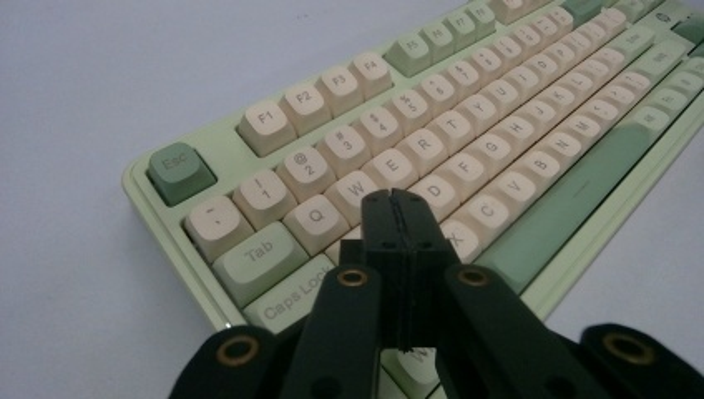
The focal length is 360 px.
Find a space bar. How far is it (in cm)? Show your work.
Position in the image: (518, 253)
Endpoints: (552, 189), (585, 219)
Size in pixels = √((585 - 552)² + (219 - 189)²) = 45 px
True size ≈ 1.7 cm
Depth = focal length · true size / size in pixels = 360 · 1.7 / 45 = 13.6 cm
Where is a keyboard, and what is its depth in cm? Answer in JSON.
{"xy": [517, 112], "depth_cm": 17.3}
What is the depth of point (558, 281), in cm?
13.0
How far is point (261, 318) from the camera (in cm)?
10.8
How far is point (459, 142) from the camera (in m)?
0.157
